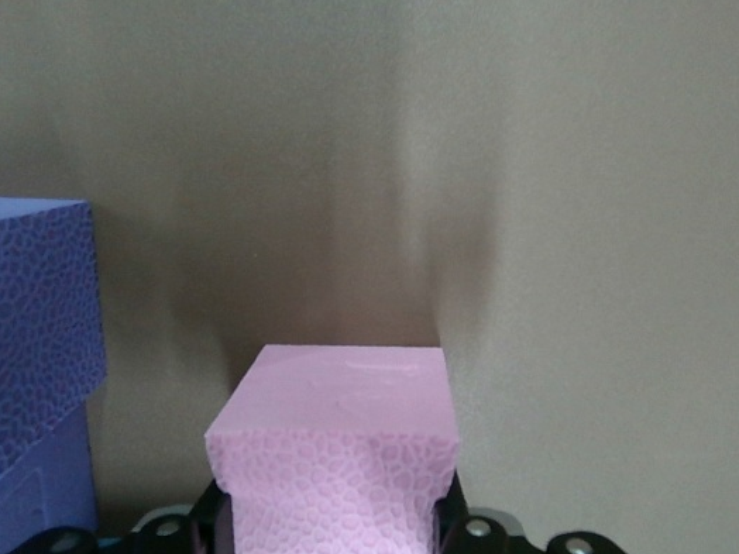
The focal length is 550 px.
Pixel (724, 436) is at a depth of 19.3 centimetres.
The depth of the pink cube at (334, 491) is 12.6 centimetres.
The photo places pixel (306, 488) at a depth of 12.6 centimetres.
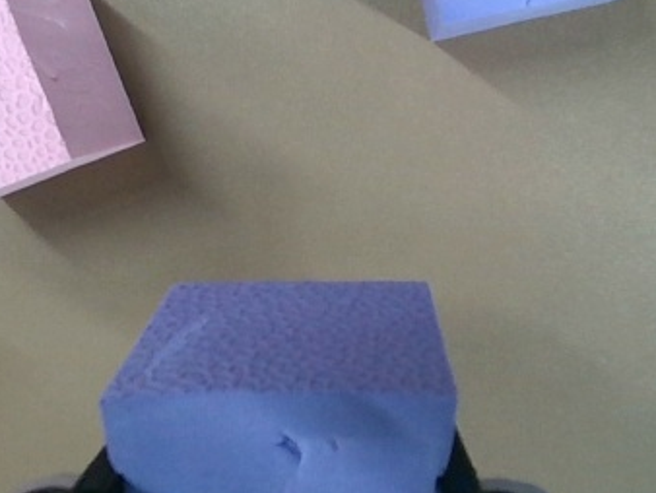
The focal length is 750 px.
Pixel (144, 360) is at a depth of 14.1 centimetres.
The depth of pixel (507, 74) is 24.8 centimetres.
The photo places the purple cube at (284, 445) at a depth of 13.0 centimetres.
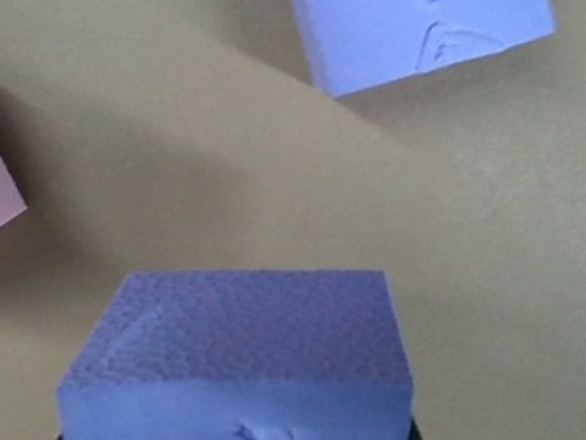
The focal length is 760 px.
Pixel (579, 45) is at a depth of 25.1 centimetres.
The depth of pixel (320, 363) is 12.9 centimetres.
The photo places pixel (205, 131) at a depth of 25.1 centimetres.
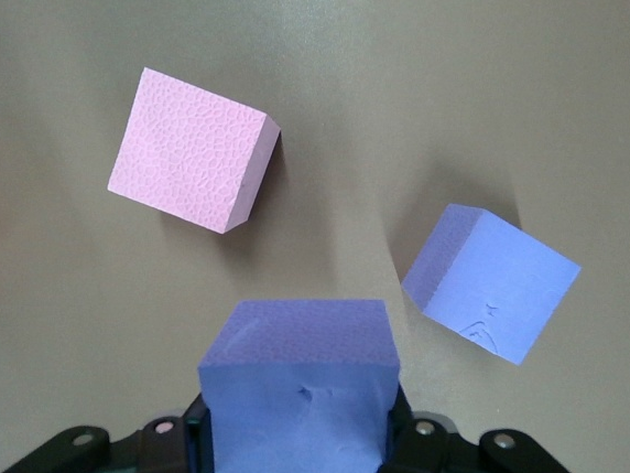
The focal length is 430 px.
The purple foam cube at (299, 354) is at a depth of 12.6 centimetres.
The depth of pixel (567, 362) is 27.7 centimetres.
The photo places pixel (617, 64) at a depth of 25.2 centimetres.
